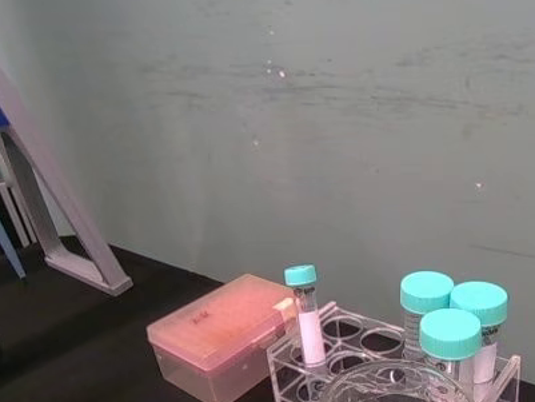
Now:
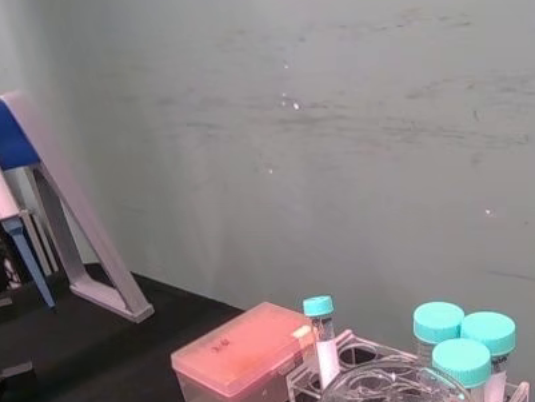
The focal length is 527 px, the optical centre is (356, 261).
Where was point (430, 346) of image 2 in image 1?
[417, 317]
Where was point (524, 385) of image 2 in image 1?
[516, 358]
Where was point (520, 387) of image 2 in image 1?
[511, 361]
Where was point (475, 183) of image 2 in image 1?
[466, 155]
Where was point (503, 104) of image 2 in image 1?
[496, 72]
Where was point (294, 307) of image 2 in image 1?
[276, 279]
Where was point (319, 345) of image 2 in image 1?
[301, 316]
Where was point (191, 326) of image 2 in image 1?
[170, 299]
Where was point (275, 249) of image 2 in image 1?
[260, 223]
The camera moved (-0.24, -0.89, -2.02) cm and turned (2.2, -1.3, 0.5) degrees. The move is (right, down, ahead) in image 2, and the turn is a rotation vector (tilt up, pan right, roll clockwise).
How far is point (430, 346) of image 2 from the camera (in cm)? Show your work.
In image 1: (417, 317)
Lens distortion: small
Corrected for the turn = (417, 317) rotated by (-2.2, 1.3, -0.5) degrees = (430, 337)
Disparity in y = 337 - 346 = -9 px, too small to triangulate
Depth: about 34.5 cm
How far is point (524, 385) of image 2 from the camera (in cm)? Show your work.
In image 1: (516, 358)
Lens distortion: small
Corrected for the turn = (516, 358) rotated by (-2.2, 1.3, -0.5) degrees = (531, 378)
Disparity in x = 531 - 524 = 7 px, too small to triangulate
Depth: about 35.2 cm
